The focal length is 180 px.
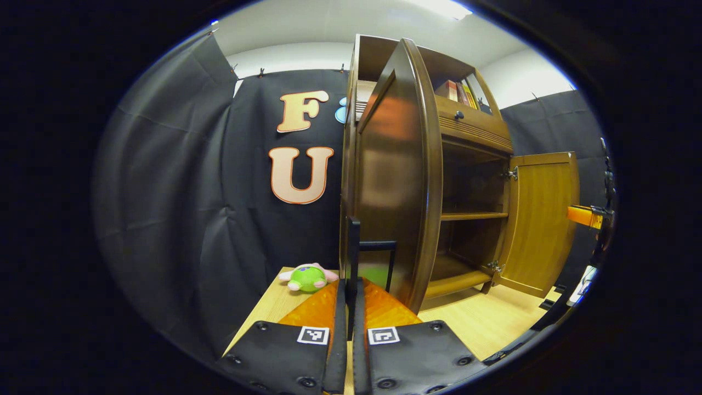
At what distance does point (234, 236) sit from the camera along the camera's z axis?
0.726 m

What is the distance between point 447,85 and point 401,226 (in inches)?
33.66

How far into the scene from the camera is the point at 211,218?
2.025 ft

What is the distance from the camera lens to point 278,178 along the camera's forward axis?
2.640ft

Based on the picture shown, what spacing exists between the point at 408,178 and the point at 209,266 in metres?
0.890

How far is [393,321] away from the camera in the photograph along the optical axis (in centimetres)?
6.9

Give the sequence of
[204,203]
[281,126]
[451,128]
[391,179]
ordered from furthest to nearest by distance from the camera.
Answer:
[281,126]
[204,203]
[451,128]
[391,179]

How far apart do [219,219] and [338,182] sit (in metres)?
0.616

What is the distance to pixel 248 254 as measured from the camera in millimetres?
774

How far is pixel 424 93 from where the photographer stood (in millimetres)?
101

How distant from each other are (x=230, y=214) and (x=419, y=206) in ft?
2.924

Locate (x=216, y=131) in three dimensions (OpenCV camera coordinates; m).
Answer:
(-0.674, -0.394, 0.631)

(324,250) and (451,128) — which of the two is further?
(324,250)

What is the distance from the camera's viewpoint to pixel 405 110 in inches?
5.13

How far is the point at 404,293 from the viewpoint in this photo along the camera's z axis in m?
0.113

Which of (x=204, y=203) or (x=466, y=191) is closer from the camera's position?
(x=204, y=203)

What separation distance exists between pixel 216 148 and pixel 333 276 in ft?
2.803

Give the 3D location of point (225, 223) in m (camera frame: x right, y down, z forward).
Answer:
(-0.605, 0.126, 0.687)

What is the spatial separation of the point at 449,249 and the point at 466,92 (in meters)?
0.911

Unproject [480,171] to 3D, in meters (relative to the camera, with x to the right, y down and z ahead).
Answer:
(0.551, -0.135, 0.583)

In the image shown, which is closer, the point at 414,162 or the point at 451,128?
the point at 414,162

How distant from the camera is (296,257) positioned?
847 millimetres

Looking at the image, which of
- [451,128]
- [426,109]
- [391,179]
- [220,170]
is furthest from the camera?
[220,170]
